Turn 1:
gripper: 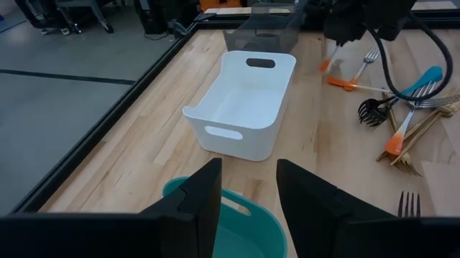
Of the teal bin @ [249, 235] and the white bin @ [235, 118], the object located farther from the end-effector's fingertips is the white bin.
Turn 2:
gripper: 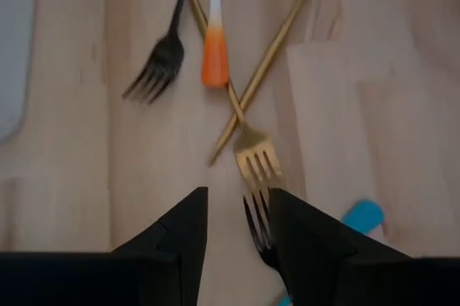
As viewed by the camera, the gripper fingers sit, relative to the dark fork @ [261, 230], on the left.
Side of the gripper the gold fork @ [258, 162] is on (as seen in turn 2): right
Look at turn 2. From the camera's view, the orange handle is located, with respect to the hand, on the left.
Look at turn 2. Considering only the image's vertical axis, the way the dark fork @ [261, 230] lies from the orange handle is down.
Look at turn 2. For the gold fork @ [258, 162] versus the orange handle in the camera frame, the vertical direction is down.
